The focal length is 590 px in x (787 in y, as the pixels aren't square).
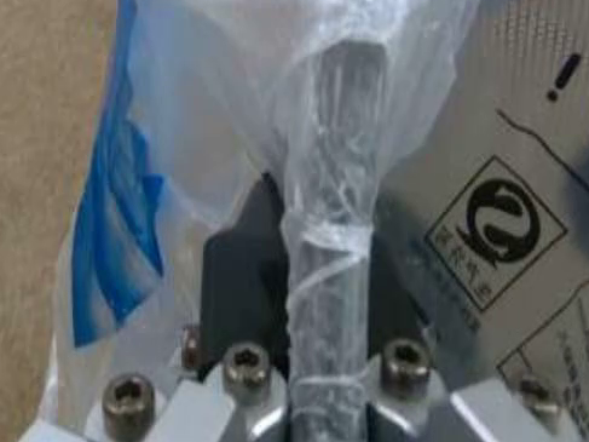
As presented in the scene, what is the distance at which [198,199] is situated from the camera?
0.159 m

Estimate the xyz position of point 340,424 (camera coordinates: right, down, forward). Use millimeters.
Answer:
(7, 25, 97)

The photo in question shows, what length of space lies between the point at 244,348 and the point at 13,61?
39.9cm

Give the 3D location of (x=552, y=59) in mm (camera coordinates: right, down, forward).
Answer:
(97, -45, 235)

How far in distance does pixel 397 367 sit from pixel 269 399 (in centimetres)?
2.1

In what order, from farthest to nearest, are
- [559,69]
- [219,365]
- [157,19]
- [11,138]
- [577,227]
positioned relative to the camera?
1. [11,138]
2. [577,227]
3. [559,69]
4. [157,19]
5. [219,365]

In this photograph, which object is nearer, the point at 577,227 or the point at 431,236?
the point at 577,227

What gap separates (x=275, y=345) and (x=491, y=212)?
0.204 m

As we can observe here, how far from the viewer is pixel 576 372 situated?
0.939ft

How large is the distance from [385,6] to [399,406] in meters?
0.052

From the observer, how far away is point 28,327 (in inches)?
14.75

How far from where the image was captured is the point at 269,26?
0.114 metres

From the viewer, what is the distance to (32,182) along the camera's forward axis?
0.403 metres

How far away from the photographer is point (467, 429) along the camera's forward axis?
0.281ft

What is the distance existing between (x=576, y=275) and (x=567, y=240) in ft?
0.044

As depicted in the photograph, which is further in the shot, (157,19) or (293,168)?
(157,19)

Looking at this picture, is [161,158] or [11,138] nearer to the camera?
[161,158]

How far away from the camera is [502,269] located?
29.7 centimetres

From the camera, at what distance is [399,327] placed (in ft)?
0.360

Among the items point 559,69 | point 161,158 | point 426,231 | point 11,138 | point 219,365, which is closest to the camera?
point 219,365

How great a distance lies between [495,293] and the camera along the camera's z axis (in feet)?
1.001

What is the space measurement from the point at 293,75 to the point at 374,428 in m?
0.048

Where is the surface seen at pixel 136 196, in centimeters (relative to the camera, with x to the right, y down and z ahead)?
(-4.7, -0.5, 17.3)
